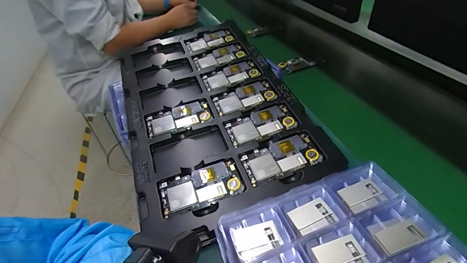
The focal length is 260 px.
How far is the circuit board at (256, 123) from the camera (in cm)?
49.0
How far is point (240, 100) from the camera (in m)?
0.537
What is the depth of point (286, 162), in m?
0.435
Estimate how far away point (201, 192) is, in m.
0.402
